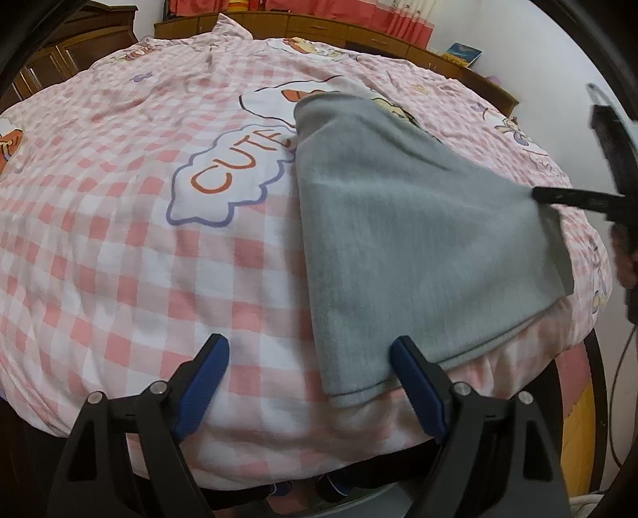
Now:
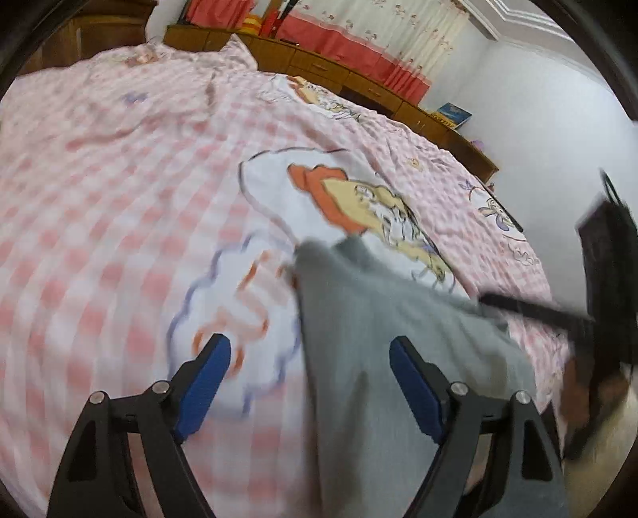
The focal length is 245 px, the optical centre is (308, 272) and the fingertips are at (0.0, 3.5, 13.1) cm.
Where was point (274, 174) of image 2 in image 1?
[272, 97]
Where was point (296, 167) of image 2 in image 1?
[291, 90]
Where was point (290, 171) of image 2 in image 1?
[284, 92]
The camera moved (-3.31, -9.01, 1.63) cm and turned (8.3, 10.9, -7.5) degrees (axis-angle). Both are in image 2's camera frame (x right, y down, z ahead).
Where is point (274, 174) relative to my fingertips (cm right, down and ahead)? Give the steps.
Match in image 1: (272, 97)
Lens distortion: too large to triangulate
Estimated depth ≈ 26.2 cm
Right of the camera ≈ -3.9 cm
Down from the camera ≈ -11.1 cm
From the fingertips = (right, down, depth) - fingertips = (-3.9, -11.1, 26.2) - (0.0, 3.5, 13.1) = (-3.9, -14.6, 13.1) cm
Would closing now pinch that exact spot? no
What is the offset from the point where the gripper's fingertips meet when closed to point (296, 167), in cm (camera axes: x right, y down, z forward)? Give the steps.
Match in image 1: (291, 90)
Lens distortion: too large to triangulate
Estimated depth ≈ 28.8 cm
Right of the camera ≈ -1.6 cm
Down from the camera ≈ -13.2 cm
From the fingertips = (right, down, depth) - fingertips = (-1.6, -13.2, 28.8) - (0.0, 3.5, 13.1) = (-1.6, -16.7, 15.7) cm
Would closing now pinch that exact spot? no
